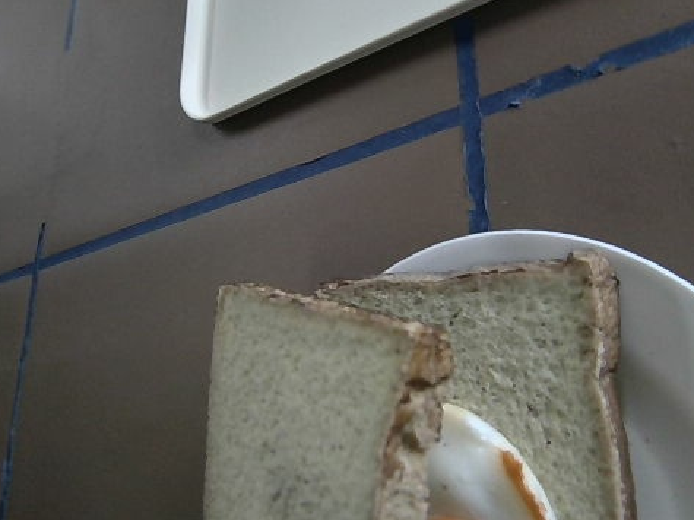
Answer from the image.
* **the spot at pixel 16,221 camera range:** 59.8 cm
* **farther from camera (the spot at pixel 666,263 vs the spot at pixel 146,199):** the spot at pixel 146,199
* **the spot at pixel 488,433 or the spot at pixel 403,433 farther away:** the spot at pixel 488,433
* **camera depth of the spot at pixel 170,35:** 49.8 cm
* **viewer distance to the spot at pixel 170,195:** 45.1 cm
